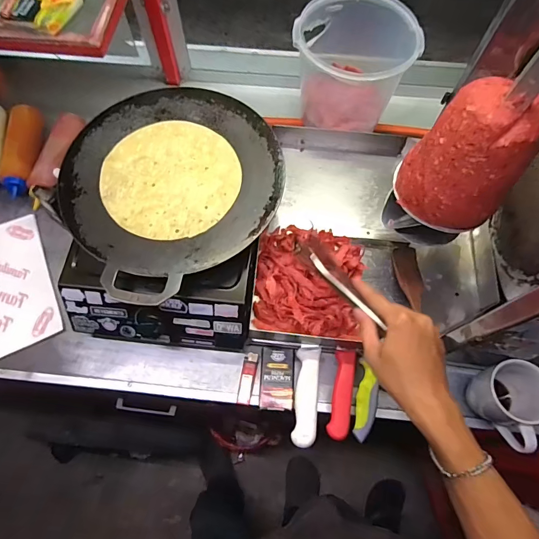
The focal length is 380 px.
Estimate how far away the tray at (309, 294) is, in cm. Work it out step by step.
Opposite edges: (315, 230), (303, 335)
Physical size: about 16.8 cm
Size in pixels = sqrt((315 - 303)^2 + (335 - 230)^2) = 106 px
Distance from the camera = focal length * physical size / size in pixels = 380 * 16.8 / 106 = 60.2 cm
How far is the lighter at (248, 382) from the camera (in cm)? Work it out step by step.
Opposite edges: (252, 352), (242, 405)
Physical size: about 8.6 cm
Size in pixels = sqrt((252 - 242)^2 + (405 - 352)^2) = 54 px
Distance from the camera = focal length * physical size / size in pixels = 380 * 8.6 / 54 = 60.5 cm
